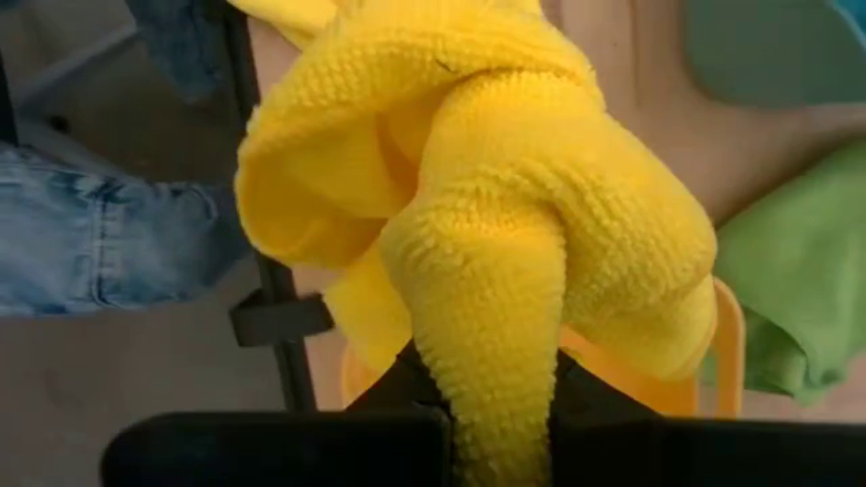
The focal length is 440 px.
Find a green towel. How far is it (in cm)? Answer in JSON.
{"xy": [792, 242], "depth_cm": 27.3}
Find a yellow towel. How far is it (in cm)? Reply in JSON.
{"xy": [447, 176], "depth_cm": 7.7}
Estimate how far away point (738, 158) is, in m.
0.295
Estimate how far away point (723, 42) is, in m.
0.253
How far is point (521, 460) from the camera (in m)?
0.064
